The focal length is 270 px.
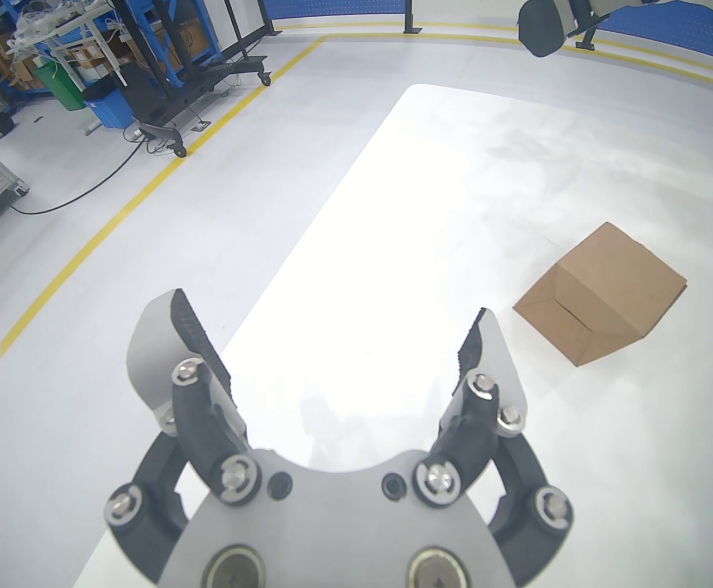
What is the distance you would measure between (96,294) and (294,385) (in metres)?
1.446

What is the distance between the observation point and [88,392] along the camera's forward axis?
95.6 cm

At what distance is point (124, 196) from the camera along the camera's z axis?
1559 millimetres

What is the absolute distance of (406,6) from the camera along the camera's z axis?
80.67 inches

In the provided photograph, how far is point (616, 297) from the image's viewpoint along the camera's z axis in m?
0.193

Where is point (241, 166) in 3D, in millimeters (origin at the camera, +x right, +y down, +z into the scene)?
(-578, -773, 1528)

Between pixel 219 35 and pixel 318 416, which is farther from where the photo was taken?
pixel 219 35

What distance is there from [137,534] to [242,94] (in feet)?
8.738

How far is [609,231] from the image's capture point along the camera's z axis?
22.2cm

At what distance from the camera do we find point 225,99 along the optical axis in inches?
79.27

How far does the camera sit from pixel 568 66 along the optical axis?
1.681 metres

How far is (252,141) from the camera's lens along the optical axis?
164.8 centimetres

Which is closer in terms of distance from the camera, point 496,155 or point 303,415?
point 303,415

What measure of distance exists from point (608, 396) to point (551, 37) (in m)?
0.351

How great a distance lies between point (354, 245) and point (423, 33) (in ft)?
9.820

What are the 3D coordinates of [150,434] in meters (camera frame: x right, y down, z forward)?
(-0.637, 0.451, 0.856)

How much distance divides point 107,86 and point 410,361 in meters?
3.124

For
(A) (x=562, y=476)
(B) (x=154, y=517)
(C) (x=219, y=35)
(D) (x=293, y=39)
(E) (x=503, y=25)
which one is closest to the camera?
(B) (x=154, y=517)

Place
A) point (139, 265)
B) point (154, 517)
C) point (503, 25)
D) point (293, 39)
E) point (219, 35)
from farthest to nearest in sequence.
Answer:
point (293, 39) > point (219, 35) > point (503, 25) > point (139, 265) > point (154, 517)

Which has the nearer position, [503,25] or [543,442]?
[543,442]

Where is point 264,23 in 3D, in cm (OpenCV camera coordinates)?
(-79.1, -284.8, 256.4)

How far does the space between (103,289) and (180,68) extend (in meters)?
1.937

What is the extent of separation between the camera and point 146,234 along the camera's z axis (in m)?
1.351
